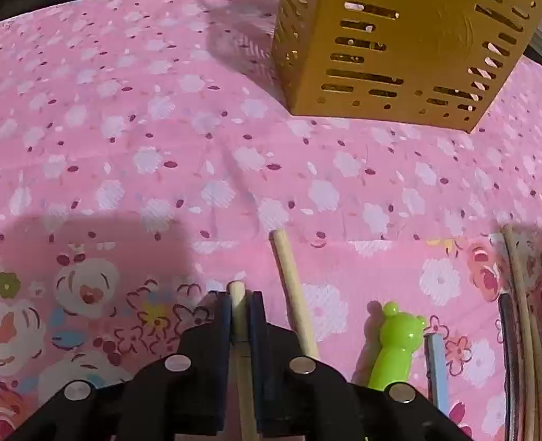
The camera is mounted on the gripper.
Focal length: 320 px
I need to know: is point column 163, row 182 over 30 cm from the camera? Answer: nope
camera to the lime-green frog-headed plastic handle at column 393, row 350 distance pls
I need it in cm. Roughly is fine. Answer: 11 cm
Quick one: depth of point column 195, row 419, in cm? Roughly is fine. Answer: 6 cm
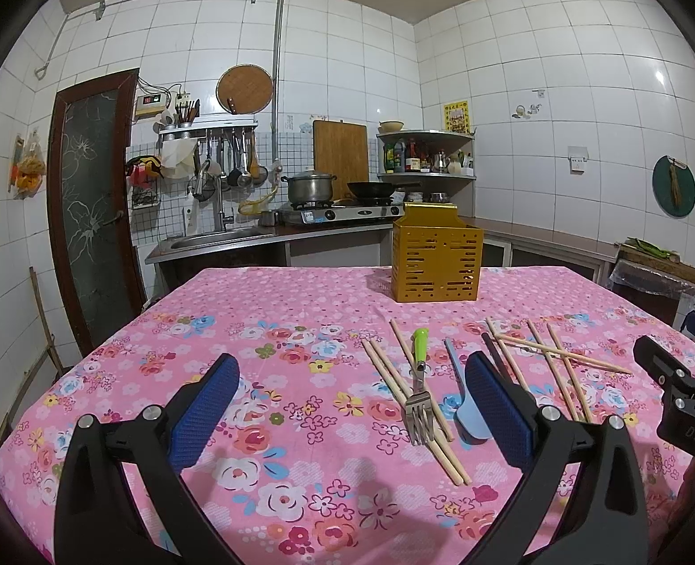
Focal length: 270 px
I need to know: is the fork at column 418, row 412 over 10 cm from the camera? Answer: yep
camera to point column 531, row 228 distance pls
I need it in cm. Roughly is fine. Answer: 140 cm
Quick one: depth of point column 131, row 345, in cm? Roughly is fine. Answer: 30 cm
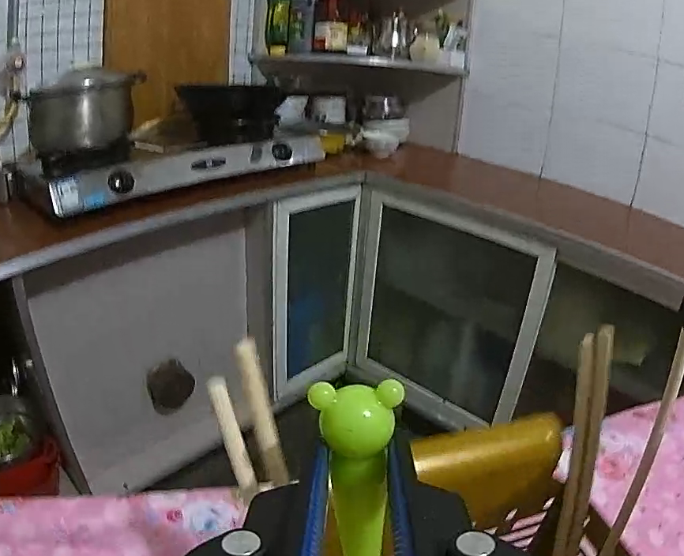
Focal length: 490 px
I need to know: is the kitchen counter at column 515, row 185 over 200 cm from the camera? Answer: nope
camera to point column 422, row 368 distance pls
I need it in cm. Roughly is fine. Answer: 140 cm
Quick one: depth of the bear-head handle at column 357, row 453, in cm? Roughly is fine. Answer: 11 cm
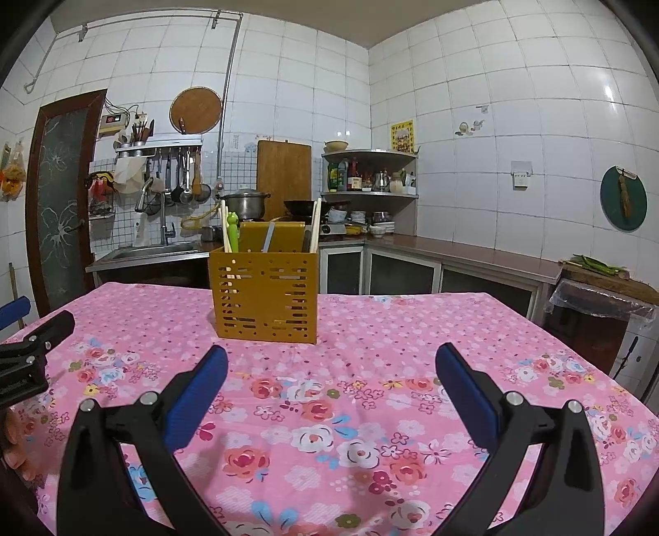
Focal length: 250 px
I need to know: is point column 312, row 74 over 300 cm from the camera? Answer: nope
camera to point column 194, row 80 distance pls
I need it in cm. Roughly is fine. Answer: 120 cm
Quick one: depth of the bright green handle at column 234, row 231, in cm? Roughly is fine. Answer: 38 cm
